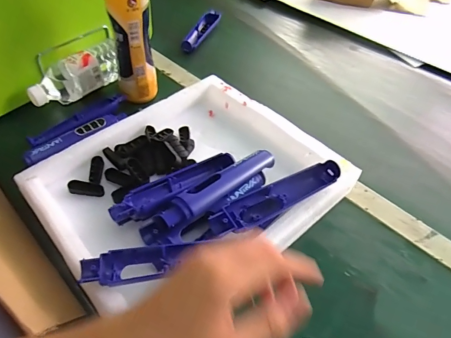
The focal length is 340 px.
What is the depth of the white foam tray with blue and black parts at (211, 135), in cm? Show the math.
Edges: (88, 299), (357, 167)
True span ≈ 39.3 cm
Span in the image = √((357 − 88)² + (299 − 167)²) = 300 px
Depth = focal length × true span / span in the image = 340 × 39.3 / 300 = 44.5 cm
